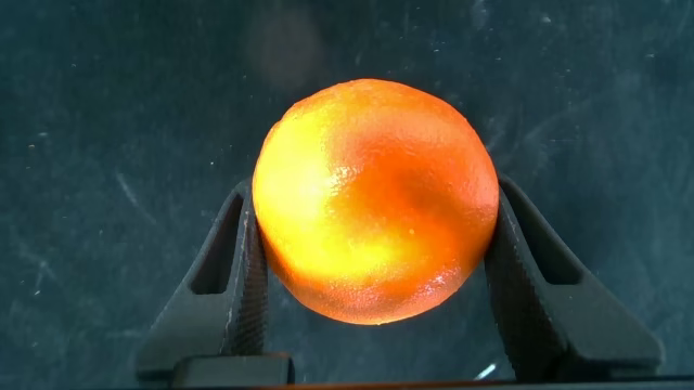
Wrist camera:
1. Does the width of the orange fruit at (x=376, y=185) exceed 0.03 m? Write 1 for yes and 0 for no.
1
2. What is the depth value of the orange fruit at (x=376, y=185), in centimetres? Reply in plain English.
The camera sees the orange fruit at (x=376, y=185) at a depth of 8.2 cm.
